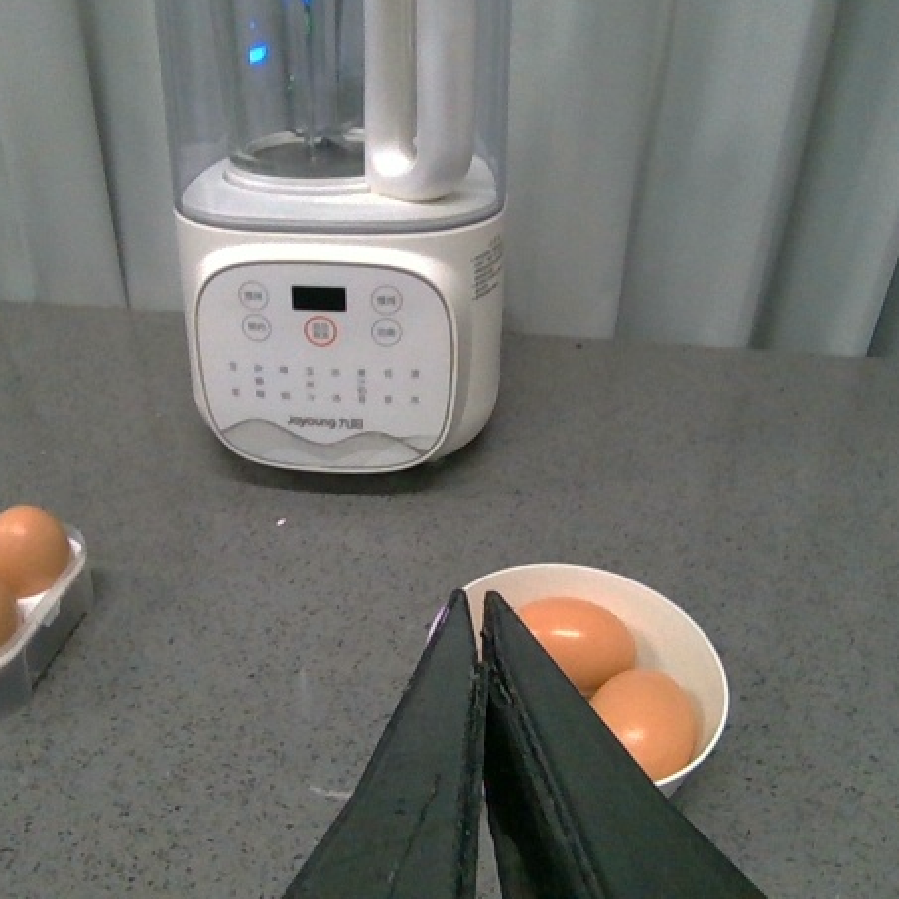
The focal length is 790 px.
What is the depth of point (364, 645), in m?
0.397
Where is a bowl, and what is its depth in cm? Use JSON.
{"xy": [673, 645], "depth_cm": 34.6}
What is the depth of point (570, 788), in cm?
6.8
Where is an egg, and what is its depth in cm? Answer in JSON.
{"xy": [642, 705], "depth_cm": 31.1}
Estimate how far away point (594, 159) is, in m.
0.655
